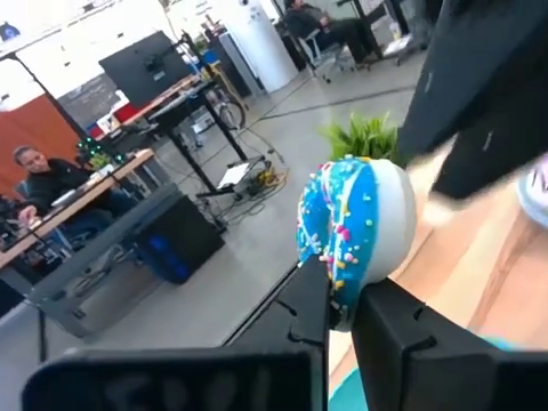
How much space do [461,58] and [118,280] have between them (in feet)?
12.403

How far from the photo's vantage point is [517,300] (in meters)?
0.307

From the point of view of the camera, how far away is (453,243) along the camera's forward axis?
0.403m

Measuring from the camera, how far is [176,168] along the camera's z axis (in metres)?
3.882

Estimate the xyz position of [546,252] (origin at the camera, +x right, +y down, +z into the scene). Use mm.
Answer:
(259, 45, 326)

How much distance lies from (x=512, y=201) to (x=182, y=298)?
8.128 feet

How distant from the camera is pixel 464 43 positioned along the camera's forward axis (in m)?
0.100

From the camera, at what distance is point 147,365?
0.036 m

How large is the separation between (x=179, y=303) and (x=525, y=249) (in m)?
2.496

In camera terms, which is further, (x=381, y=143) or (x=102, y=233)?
(x=102, y=233)

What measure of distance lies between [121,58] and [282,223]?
1.989m

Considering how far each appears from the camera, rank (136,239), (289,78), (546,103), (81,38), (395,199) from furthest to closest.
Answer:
(289,78)
(81,38)
(136,239)
(546,103)
(395,199)

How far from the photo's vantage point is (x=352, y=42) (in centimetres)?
466.7

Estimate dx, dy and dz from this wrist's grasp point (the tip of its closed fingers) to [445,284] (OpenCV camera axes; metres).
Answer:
(0.157, 0.062, 0.258)

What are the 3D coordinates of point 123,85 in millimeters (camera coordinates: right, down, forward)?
(-1265, -1022, 3271)

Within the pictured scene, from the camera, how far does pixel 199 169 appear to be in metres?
3.622

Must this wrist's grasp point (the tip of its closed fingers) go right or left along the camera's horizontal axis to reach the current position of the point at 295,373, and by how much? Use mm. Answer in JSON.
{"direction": "left", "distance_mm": 19}

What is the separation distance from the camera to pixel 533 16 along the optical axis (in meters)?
0.086

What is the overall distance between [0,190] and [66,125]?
2.534ft

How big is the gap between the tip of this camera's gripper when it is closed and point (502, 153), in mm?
65

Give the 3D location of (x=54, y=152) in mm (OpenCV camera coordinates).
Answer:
(-1926, -467, 3442)

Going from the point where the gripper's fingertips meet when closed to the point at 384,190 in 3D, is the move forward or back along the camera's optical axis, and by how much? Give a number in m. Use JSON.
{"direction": "back", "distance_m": 0.022}

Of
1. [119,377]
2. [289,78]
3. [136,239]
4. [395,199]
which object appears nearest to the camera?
[119,377]

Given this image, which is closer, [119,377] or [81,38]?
[119,377]

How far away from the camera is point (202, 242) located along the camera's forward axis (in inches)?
112.77

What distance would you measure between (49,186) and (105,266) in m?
0.777
